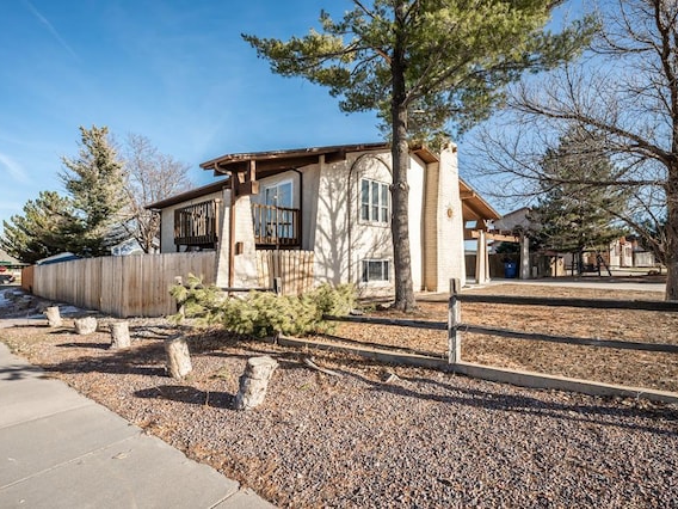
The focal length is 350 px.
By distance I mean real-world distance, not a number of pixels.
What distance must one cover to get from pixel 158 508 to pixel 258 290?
4873mm

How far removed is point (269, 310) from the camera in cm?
597

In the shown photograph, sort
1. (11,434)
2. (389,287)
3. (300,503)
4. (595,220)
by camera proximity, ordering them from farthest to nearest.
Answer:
(389,287) > (595,220) > (11,434) > (300,503)

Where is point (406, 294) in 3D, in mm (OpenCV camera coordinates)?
(1755, 1031, 9049)

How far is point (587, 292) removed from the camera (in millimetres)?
13263

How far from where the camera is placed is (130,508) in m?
2.35

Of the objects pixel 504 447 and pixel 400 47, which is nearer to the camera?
pixel 504 447

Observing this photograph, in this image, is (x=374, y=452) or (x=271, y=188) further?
(x=271, y=188)

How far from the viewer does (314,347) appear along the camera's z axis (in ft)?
19.6

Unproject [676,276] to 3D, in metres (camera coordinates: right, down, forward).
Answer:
(7.60, 0.50, 7.65)

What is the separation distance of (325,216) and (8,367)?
8.28 meters

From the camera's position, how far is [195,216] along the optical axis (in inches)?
555

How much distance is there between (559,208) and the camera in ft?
28.0

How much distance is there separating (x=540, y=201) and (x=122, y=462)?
348 inches

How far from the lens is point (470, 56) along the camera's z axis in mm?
7430

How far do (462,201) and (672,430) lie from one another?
16103mm

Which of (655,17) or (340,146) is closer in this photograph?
(655,17)

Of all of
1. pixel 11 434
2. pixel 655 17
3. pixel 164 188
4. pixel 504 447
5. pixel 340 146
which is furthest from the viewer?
pixel 164 188

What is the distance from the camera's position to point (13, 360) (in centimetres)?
635

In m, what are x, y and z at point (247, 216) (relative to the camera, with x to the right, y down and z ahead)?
(-2.52, -1.05, 9.89)

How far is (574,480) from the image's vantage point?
7.77ft

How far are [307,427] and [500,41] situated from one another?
7.72 metres

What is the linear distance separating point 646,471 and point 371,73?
1046 cm
